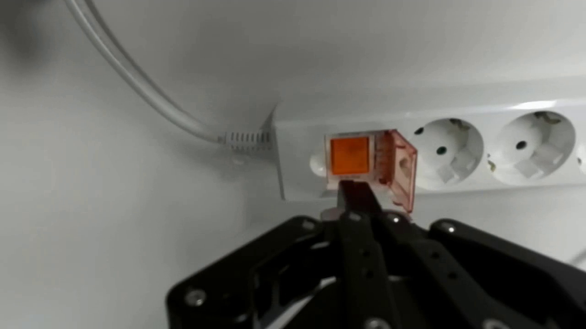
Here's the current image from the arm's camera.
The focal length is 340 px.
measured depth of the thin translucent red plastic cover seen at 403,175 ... 16.9 centimetres.
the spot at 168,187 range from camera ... 23.9 centimetres.
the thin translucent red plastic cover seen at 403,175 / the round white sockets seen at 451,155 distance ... 4.6 centimetres.
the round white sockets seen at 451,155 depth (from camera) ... 19.4 centimetres.
